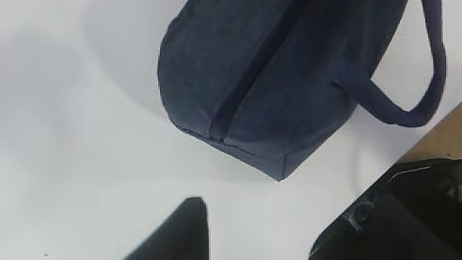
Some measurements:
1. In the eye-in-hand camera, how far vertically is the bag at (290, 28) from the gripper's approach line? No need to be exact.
up: 2 centimetres
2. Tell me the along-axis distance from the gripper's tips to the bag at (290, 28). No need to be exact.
18 centimetres
